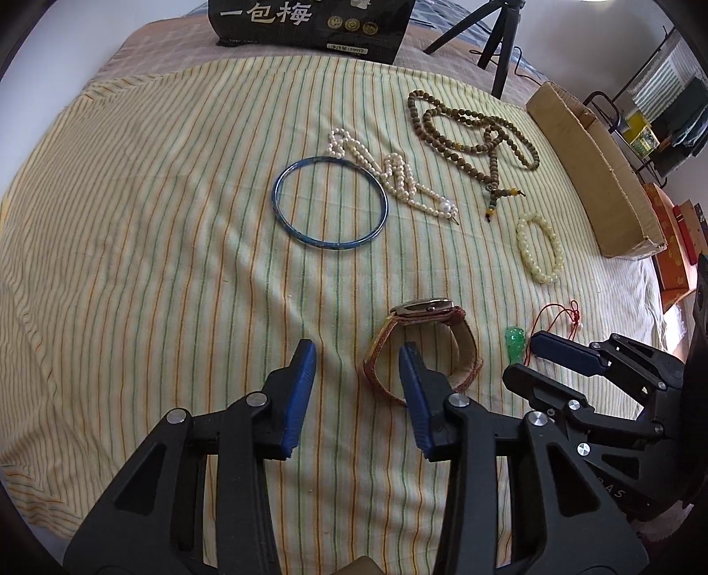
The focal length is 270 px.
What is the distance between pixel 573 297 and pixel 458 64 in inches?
14.31

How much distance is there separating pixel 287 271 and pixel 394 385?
0.081m

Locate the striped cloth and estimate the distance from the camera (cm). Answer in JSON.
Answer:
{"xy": [155, 222], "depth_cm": 13.0}

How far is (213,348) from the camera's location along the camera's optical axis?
119 mm

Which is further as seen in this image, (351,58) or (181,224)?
(351,58)

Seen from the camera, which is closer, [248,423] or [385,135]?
[248,423]

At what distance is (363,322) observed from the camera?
0.140 metres

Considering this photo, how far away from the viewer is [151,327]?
113mm

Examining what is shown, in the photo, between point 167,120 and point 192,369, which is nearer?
point 192,369

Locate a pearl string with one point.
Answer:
(394,173)

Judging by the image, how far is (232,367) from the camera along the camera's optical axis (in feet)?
0.390

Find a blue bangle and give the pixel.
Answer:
(330, 202)

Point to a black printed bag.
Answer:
[310,23]

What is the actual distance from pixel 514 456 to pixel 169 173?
0.747 feet

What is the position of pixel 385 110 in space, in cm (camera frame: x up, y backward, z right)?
(14.4, -20.2, 2.6)

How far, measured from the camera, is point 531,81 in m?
0.373

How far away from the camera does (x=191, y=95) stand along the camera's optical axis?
0.555 feet

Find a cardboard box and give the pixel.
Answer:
(594, 169)

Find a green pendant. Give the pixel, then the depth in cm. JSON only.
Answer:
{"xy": [514, 341], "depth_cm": 15.3}

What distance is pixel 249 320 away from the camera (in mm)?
128

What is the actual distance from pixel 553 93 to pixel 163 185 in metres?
0.435

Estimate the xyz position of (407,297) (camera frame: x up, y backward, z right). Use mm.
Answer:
(-10, -149, 29)

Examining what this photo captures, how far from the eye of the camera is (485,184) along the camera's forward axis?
0.635ft
